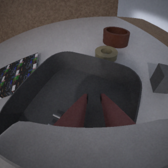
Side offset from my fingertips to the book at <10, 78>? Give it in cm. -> 24.0 centimetres to the left
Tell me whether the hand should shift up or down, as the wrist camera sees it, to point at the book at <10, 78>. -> up
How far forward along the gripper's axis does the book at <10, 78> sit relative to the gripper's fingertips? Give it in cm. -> 4.1 centimetres
